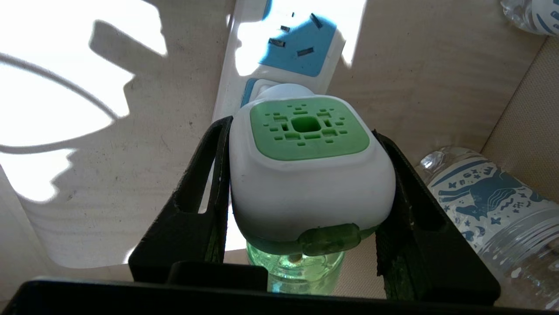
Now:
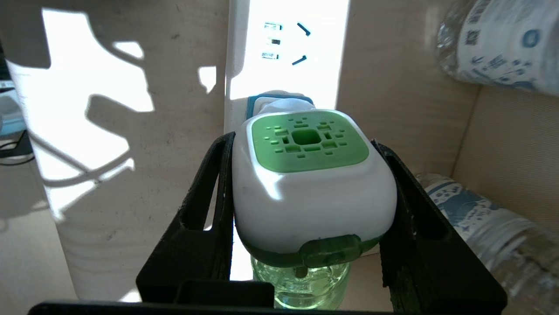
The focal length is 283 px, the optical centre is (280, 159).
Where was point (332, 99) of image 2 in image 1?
hidden
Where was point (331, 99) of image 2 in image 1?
hidden
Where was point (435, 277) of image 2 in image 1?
on the gripper
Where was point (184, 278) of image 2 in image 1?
on the gripper
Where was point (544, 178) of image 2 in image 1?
out of view
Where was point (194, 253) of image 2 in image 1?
on the gripper
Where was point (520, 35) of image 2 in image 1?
out of view
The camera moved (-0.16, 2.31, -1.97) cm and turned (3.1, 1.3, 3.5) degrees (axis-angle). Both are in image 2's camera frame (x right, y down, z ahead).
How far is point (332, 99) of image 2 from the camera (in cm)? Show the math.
In image 1: hidden, so can't triangulate
Depth by eye ~ 22.2 cm
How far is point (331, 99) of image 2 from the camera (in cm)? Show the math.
In image 1: hidden, so can't triangulate
Depth by eye ~ 22.2 cm
